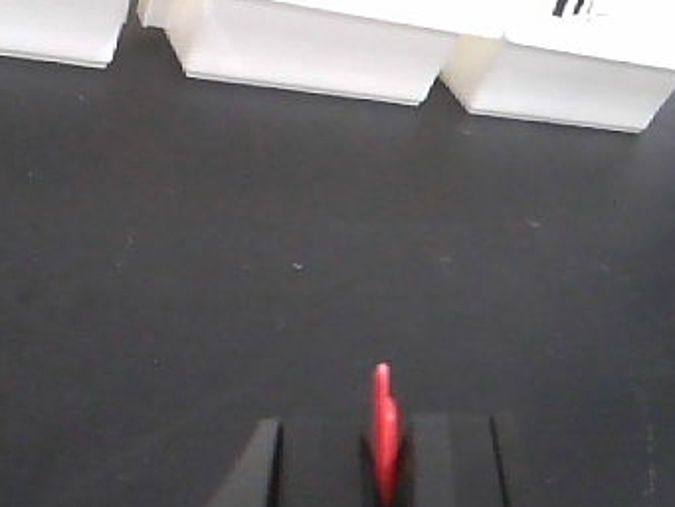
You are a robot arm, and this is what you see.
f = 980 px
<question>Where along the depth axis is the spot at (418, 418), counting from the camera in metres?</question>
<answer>0.107 metres</answer>
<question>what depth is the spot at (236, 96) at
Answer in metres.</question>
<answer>0.445 metres</answer>
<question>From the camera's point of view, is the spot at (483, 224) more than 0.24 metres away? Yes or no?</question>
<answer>yes</answer>
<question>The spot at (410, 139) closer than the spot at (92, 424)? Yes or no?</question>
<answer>no</answer>
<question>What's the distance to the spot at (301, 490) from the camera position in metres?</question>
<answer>0.099 metres</answer>
